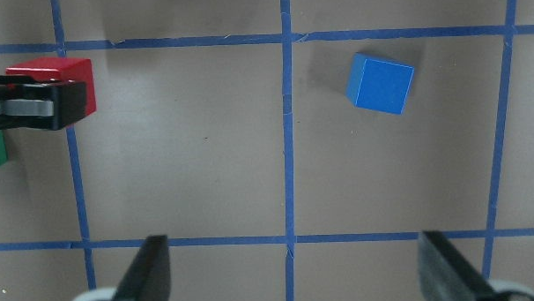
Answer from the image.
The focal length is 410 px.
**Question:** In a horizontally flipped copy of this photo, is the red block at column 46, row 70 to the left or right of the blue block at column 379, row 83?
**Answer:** Right.

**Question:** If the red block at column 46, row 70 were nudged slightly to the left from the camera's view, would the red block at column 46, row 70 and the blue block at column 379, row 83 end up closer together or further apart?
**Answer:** Further apart.

